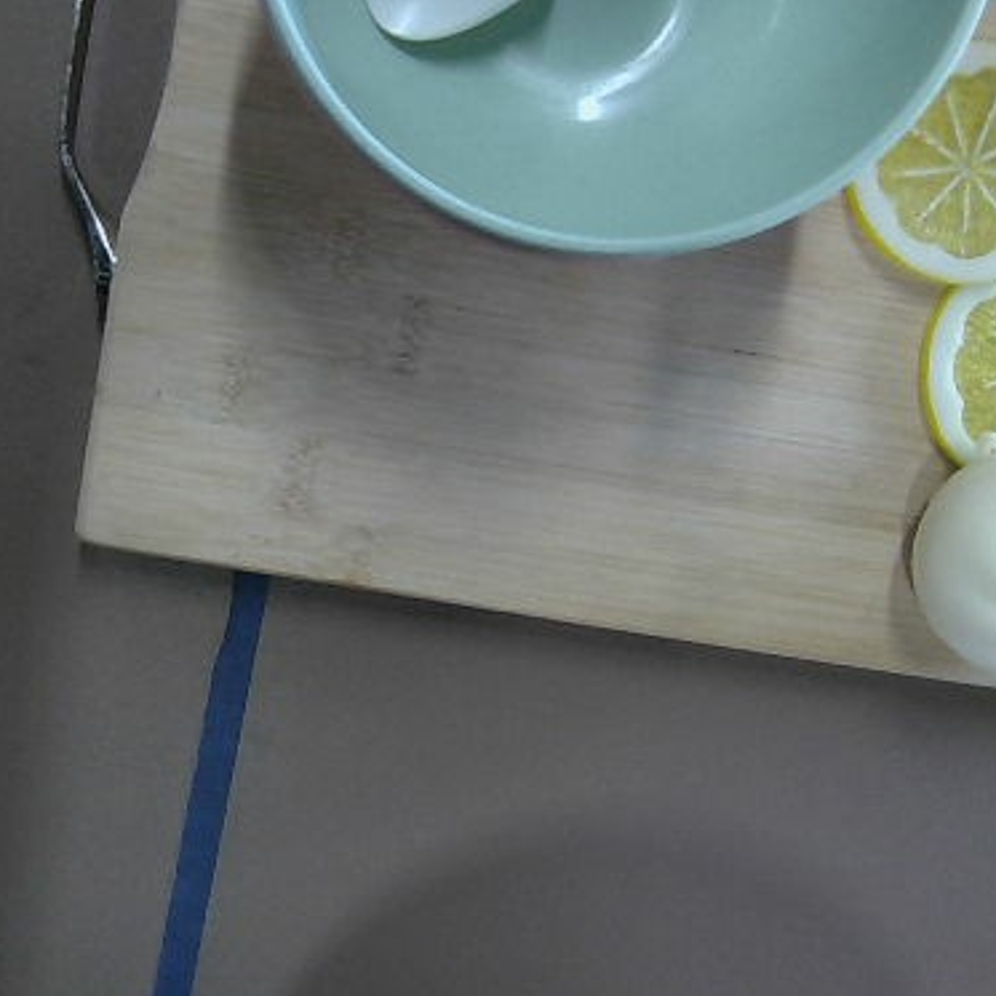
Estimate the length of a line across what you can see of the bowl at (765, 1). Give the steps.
Real span: about 12.4 cm
Edges: (281, 40), (967, 40)
Span in pixels = 967 - 281 = 686 px
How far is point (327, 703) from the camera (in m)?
0.314
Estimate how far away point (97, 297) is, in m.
0.299
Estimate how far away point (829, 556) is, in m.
0.311
